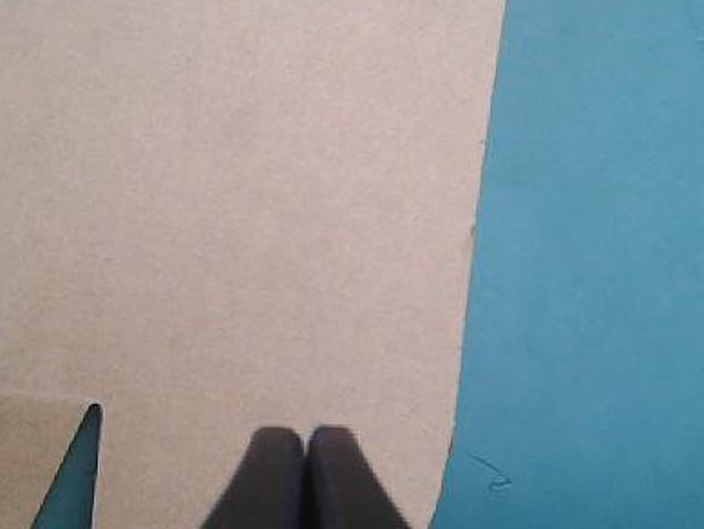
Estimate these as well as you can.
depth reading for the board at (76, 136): 24.1 cm
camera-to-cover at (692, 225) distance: 27.9 cm
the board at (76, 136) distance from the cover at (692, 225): 18.3 cm
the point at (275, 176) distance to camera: 25.3 cm
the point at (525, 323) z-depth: 26.9 cm
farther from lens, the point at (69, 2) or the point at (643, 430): the point at (643, 430)
